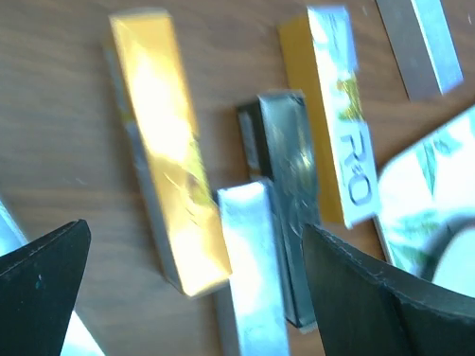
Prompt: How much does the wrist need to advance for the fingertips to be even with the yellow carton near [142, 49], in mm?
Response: approximately 131 mm

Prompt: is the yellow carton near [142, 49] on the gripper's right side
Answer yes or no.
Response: no

